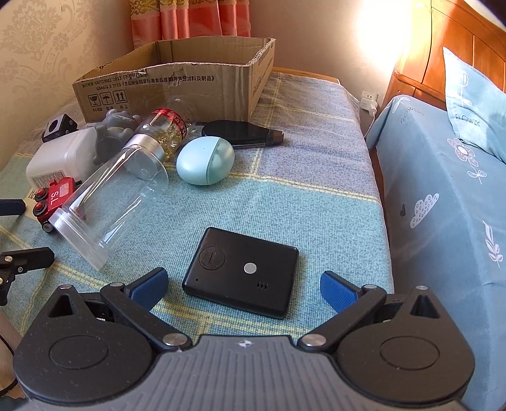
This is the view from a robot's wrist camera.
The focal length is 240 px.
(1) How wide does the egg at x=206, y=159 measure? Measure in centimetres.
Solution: 5.1 cm
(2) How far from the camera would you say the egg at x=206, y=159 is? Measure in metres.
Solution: 0.192 m
